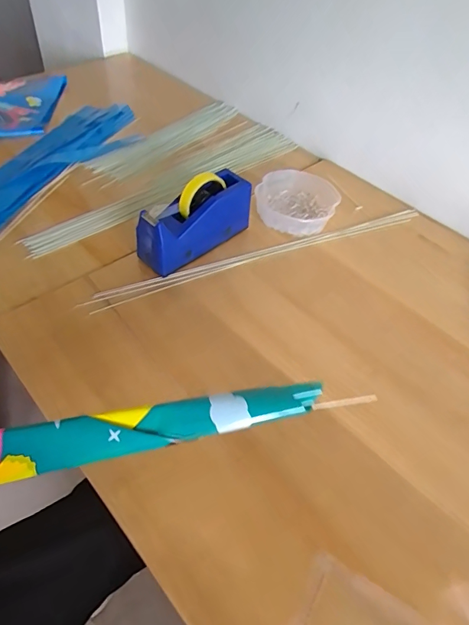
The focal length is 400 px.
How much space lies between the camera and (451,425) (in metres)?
0.524

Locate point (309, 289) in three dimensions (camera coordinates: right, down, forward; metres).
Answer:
(0.120, -0.037, 0.648)

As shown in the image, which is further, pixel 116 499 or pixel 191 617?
pixel 116 499

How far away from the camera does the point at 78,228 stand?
0.727 meters

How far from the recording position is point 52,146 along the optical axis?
3.026 ft

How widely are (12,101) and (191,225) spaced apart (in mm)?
780

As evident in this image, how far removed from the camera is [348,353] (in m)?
0.588

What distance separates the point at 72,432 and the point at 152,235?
0.317 meters

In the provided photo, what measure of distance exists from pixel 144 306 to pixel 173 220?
0.139 metres

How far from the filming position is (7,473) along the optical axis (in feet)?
1.268

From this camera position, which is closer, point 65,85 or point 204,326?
point 204,326

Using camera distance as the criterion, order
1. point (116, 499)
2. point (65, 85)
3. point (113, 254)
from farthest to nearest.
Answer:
1. point (65, 85)
2. point (113, 254)
3. point (116, 499)

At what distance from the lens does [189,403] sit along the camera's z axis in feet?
1.357

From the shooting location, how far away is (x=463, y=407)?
0.539 m

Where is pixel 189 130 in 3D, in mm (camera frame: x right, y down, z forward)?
(-110, -449, 994)

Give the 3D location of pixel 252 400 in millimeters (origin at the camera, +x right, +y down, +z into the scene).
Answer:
(19, 92, 422)

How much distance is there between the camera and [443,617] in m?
0.389

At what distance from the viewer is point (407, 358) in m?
0.591

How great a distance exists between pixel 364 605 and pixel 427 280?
512mm

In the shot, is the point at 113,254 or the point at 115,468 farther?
the point at 113,254

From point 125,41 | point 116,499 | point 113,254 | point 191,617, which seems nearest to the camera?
point 191,617

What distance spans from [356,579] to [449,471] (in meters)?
0.181

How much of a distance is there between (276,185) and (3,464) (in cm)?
66.4
